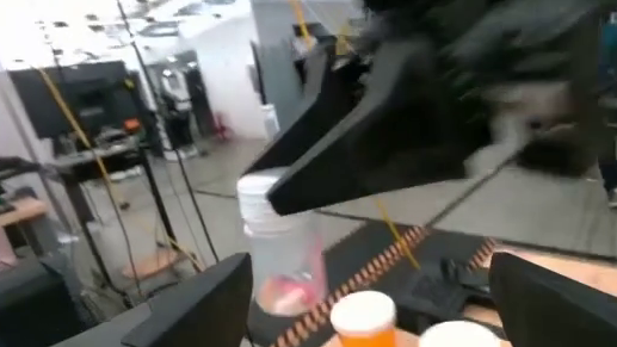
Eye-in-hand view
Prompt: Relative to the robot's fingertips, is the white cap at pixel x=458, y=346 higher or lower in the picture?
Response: Lower

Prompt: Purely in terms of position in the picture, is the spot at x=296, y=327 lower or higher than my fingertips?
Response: Lower

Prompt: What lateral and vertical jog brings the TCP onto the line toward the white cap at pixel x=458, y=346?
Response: Right 6.1 cm, down 9.5 cm

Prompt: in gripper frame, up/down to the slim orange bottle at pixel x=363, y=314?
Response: Down 10.5 cm

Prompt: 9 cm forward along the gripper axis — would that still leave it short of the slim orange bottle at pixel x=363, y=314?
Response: Yep

